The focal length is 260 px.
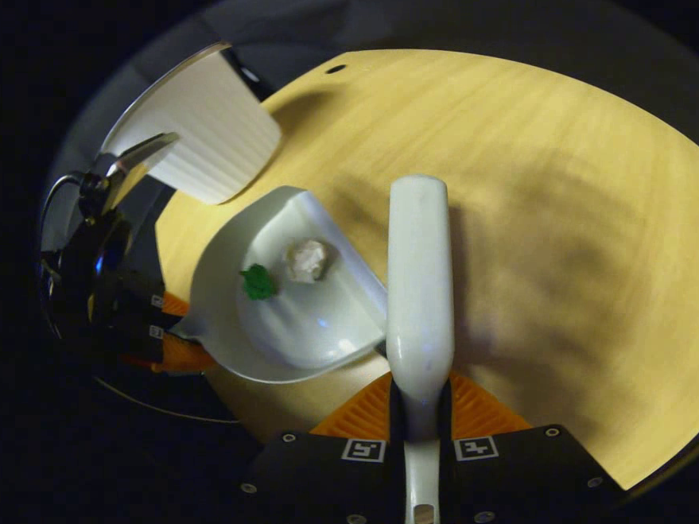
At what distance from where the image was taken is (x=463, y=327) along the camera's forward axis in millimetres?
164

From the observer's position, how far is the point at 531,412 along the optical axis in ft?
0.385

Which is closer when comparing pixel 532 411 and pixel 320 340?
pixel 532 411

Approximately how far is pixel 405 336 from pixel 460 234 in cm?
11.8

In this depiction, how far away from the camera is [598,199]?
131 mm

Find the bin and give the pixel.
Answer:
(207, 140)

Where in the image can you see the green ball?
(258,282)

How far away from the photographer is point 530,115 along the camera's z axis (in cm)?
18.3

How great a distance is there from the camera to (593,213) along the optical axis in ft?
0.434

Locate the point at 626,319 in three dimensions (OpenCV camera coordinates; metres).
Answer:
(0.199, 0.051, 0.097)

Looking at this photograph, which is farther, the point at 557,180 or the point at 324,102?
the point at 324,102

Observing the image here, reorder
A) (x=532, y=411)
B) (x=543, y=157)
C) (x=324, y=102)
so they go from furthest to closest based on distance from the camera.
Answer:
1. (x=324, y=102)
2. (x=543, y=157)
3. (x=532, y=411)

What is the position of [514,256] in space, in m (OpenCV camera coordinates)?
(0.122, -0.005, 0.160)

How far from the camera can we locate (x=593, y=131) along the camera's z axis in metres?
0.140

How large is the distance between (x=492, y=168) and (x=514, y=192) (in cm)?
3.6

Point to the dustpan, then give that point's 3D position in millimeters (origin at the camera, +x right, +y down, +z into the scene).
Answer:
(314,332), at (-34, 72, 222)

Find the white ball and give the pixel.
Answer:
[308, 260]

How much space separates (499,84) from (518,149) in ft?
0.514

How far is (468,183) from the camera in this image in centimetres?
19.6

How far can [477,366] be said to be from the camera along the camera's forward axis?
0.493 feet

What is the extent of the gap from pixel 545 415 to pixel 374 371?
0.467ft
